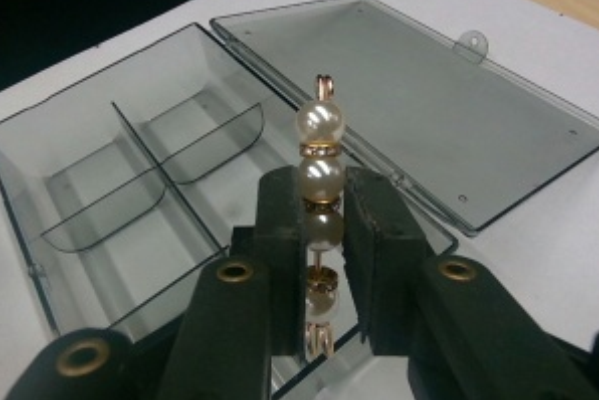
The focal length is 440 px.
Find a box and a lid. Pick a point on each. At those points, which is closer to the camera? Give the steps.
Box: at (129, 187), depth ≈ 20.2 cm
Lid: at (419, 89), depth ≈ 24.6 cm
Depths: 20.2 < 24.6
Closer: box
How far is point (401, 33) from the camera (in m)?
0.282
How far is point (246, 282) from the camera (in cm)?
6.9
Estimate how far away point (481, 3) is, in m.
0.294
